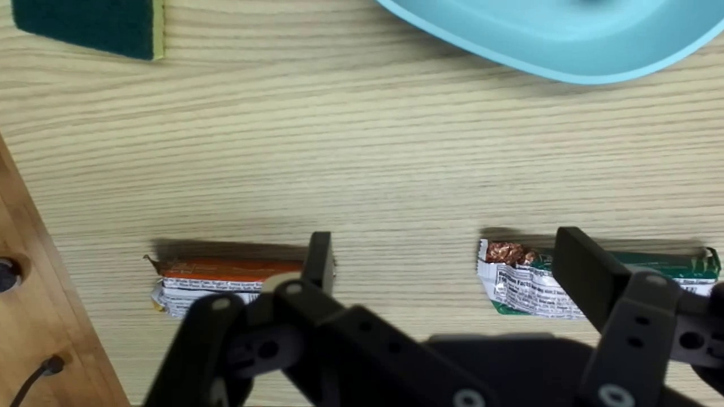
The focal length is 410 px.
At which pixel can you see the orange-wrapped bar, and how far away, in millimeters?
[226, 269], 260 millimeters

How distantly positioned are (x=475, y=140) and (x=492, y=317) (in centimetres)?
12.6

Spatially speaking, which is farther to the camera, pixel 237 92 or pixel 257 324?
pixel 237 92

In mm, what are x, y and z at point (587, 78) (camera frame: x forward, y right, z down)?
(181, 97, -53)

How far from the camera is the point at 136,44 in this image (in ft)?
0.680

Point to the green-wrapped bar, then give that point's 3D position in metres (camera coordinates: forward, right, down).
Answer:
(531, 288), at (0.243, 0.097, 0.053)

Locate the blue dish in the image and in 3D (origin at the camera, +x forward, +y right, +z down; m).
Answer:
[588, 78], at (0.181, 0.097, -0.053)

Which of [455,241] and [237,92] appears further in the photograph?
[455,241]

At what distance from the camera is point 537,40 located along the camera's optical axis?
0.656ft

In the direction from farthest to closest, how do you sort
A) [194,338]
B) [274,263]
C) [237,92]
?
[274,263], [237,92], [194,338]

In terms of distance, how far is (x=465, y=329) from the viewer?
0.942ft

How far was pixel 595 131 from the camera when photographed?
22.1cm

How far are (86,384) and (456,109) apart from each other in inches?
65.75

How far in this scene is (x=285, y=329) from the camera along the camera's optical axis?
106 mm

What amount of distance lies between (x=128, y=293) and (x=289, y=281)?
24.5 centimetres

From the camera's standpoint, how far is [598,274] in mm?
127

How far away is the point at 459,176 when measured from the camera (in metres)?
0.239

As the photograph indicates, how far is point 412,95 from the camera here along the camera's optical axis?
0.729 feet

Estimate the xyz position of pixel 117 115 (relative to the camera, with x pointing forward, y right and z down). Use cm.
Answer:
(24.3, -14.6, -4.9)

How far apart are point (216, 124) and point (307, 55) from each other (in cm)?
6.8
